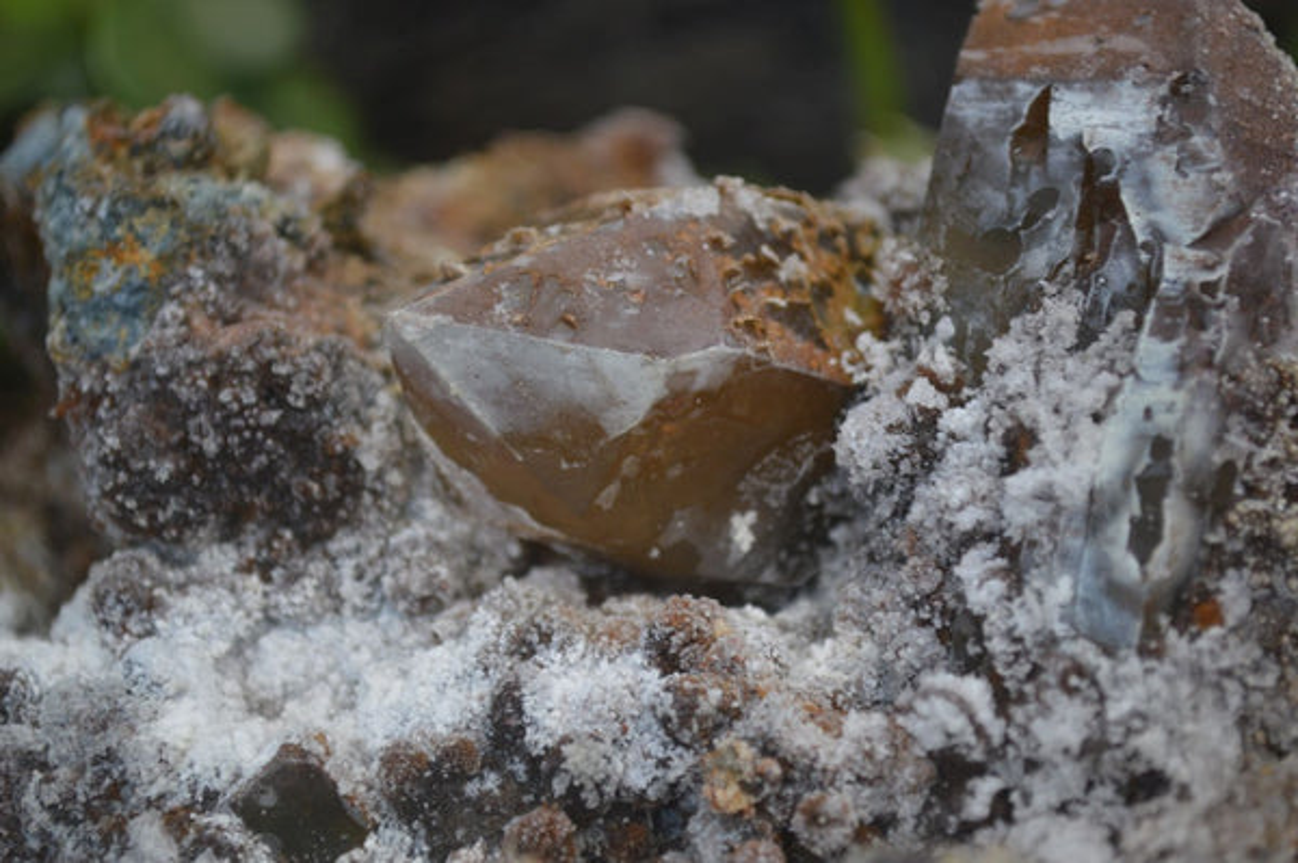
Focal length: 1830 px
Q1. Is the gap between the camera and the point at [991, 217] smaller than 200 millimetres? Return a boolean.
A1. true

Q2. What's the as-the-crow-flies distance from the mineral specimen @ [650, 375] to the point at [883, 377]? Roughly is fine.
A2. around 17 millimetres

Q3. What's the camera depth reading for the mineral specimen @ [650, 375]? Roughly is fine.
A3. around 114 millimetres

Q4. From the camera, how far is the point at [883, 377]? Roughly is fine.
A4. around 120 millimetres

